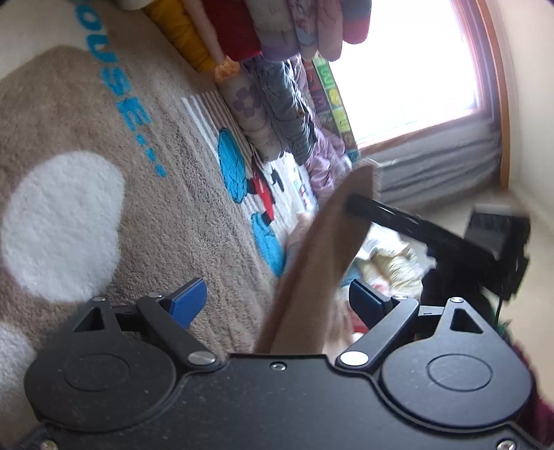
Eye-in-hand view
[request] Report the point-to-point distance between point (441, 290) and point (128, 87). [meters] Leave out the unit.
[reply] 0.33
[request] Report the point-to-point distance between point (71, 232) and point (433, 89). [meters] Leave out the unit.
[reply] 2.39
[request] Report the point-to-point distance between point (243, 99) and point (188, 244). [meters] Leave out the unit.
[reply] 0.30
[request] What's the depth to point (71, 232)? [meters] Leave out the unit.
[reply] 0.09
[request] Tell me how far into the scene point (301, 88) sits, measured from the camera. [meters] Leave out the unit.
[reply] 1.54
